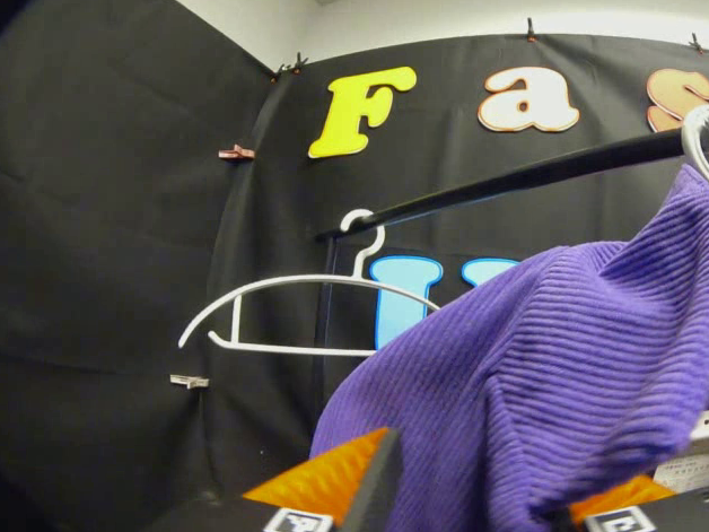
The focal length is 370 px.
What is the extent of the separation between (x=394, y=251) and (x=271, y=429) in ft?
1.98

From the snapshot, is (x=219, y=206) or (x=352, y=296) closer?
(x=352, y=296)

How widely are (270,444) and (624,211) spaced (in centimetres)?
101.0

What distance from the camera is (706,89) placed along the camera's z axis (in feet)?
1.30

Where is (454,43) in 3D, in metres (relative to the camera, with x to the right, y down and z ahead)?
(0.211, -0.655, 0.746)

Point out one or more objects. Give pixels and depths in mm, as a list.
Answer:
- purple sweater (551, 357): 85 mm
- black rail (551, 172): 189 mm

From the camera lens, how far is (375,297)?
0.74m

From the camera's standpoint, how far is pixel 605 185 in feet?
1.70

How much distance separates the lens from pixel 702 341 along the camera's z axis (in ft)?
0.18

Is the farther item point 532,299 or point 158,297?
point 158,297

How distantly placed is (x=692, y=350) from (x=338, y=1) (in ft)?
5.81

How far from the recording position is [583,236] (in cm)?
53.4

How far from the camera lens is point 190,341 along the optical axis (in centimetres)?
91.3

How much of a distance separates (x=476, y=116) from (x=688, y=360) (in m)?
0.75

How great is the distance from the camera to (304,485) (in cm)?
8.7

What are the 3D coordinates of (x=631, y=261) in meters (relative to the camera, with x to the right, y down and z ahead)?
(0.085, -0.001, 0.088)

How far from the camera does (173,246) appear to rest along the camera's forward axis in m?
0.88

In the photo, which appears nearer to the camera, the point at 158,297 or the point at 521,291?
the point at 521,291
